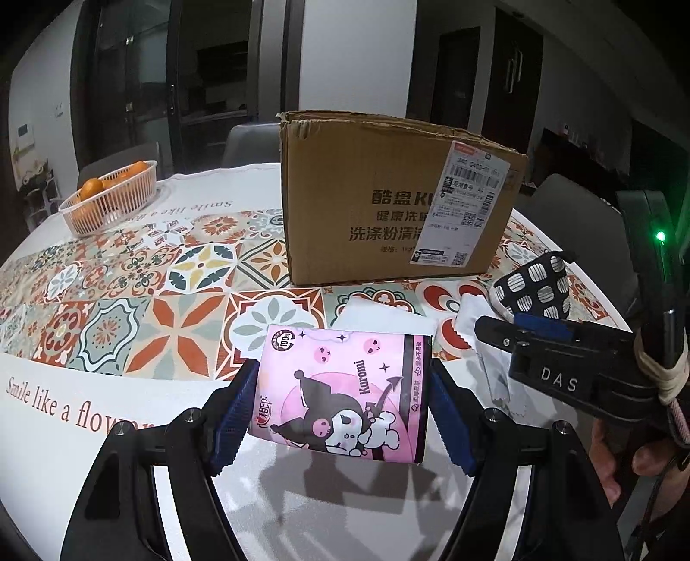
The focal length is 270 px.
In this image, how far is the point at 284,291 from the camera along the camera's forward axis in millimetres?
246

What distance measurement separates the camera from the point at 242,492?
11.5cm

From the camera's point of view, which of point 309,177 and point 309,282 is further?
point 309,282

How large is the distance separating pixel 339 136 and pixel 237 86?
12.138ft

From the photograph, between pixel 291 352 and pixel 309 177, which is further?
pixel 309 177

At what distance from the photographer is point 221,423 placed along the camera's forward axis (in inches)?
2.76

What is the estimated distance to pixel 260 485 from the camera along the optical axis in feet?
0.394

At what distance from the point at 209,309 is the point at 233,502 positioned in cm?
16.6

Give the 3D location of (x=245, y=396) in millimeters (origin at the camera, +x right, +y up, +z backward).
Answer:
(-37, -39, -92)

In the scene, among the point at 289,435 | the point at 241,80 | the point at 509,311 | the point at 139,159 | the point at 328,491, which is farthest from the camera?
the point at 241,80

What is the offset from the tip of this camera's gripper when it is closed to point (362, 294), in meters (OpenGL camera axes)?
(0.019, 0.034, -0.119)

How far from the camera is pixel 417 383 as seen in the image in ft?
0.312

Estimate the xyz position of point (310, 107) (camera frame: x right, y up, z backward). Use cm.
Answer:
(-16.2, 96.5, -112.9)

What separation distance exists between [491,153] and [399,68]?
4.494 ft

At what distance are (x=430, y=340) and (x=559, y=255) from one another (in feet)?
0.621

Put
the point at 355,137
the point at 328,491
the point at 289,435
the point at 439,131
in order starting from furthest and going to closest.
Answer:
the point at 439,131 > the point at 355,137 > the point at 328,491 > the point at 289,435

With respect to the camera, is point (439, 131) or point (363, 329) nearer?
point (363, 329)

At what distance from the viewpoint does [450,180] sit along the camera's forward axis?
0.196m

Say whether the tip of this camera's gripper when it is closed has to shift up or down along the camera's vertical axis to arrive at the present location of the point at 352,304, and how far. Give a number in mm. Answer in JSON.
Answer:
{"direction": "up", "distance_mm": 25}

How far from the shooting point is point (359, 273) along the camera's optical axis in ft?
0.822

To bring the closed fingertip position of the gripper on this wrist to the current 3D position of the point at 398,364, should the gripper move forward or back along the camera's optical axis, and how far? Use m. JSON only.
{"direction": "back", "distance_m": 0.032}

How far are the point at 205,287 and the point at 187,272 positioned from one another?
4.3cm

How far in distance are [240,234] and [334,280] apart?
15.7 centimetres

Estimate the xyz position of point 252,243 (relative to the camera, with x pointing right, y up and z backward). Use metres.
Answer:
(-0.108, 0.061, -0.307)

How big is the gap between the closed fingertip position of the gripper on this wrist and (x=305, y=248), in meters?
0.119

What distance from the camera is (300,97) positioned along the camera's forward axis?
1.082 metres

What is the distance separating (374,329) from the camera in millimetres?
211
